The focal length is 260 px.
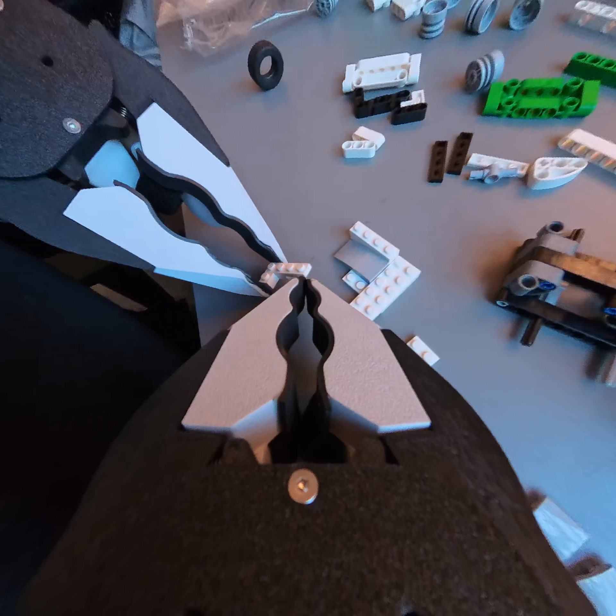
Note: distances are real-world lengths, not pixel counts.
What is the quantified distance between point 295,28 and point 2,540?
42.2 cm

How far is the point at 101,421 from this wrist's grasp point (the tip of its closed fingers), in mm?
147

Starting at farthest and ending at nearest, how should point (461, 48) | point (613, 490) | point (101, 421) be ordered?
point (461, 48)
point (101, 421)
point (613, 490)

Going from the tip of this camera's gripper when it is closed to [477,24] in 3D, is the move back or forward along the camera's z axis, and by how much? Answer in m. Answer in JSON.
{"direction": "forward", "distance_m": 0.036}

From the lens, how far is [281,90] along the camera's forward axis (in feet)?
0.764

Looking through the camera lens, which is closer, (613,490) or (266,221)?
(613,490)

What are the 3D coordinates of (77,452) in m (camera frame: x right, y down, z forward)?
(-0.126, 0.079, 0.141)

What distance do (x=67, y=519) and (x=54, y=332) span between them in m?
0.101

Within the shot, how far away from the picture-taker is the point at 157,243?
127 mm

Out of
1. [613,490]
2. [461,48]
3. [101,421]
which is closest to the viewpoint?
[613,490]

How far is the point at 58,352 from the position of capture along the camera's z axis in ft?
0.504

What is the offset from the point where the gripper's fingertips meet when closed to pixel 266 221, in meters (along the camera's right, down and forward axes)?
(-0.030, -0.049, 0.040)

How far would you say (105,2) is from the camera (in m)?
0.565

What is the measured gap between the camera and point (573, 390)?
0.119 meters

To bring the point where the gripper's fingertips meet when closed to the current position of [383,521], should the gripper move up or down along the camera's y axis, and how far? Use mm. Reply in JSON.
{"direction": "down", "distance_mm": 52}

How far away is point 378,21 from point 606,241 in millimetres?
256

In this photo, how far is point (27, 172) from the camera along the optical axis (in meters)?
0.102

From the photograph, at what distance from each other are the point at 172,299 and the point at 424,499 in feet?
1.391

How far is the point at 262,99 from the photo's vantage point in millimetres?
235

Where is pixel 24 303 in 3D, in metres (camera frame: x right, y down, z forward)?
(-0.168, -0.002, 0.153)

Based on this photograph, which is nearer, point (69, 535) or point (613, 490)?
point (69, 535)

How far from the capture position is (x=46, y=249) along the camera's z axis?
9.58 inches

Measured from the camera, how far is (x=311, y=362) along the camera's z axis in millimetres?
153

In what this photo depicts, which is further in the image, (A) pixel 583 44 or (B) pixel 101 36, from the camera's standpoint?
(A) pixel 583 44

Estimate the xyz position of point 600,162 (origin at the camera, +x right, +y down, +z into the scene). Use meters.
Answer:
(0.163, -0.081, 0.144)

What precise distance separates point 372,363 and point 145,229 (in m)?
0.121

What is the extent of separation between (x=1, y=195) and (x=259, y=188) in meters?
0.140
